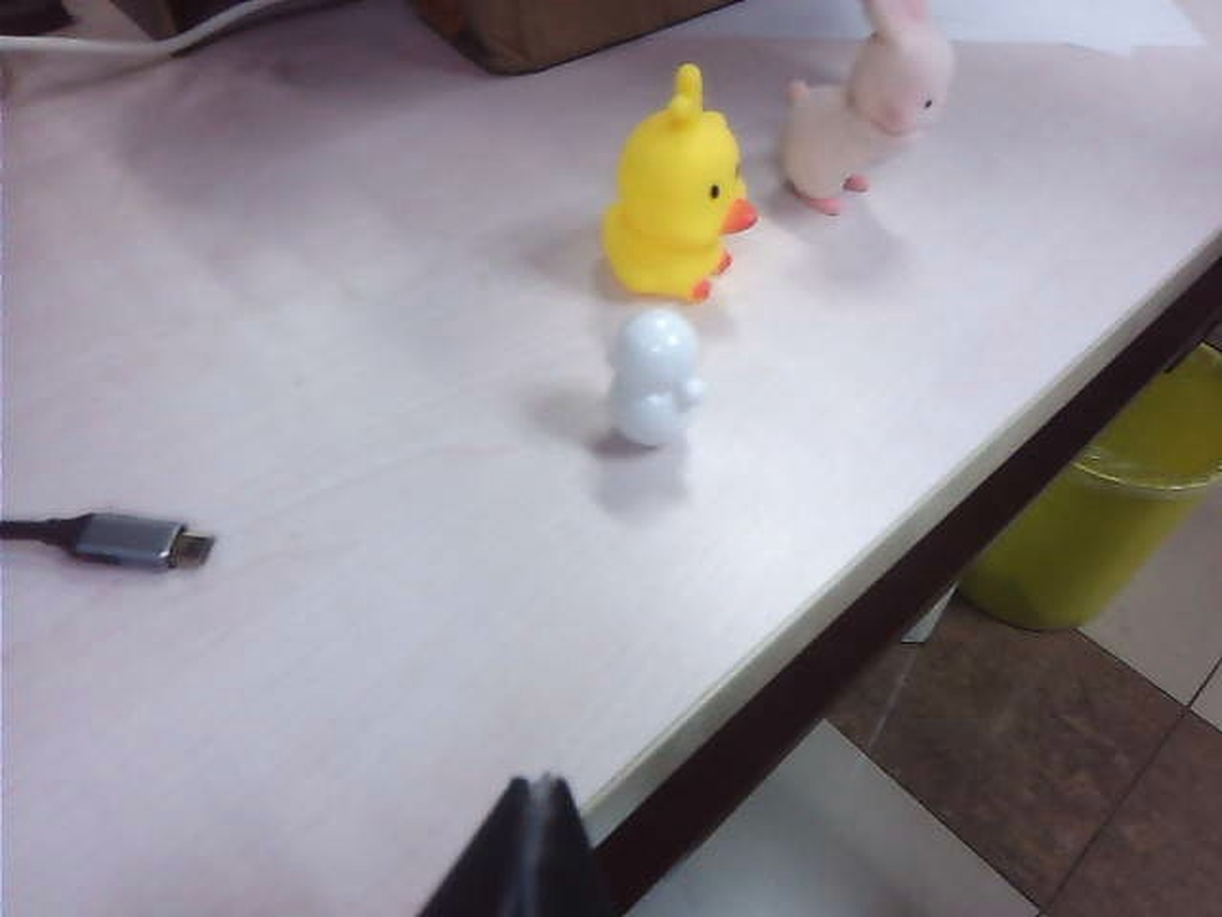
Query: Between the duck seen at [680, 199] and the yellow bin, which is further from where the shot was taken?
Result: The yellow bin.
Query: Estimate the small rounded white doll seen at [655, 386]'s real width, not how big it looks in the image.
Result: 0.02 m.
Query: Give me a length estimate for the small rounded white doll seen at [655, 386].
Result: 0.03 m.
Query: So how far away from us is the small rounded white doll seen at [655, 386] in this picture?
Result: 0.21 m.
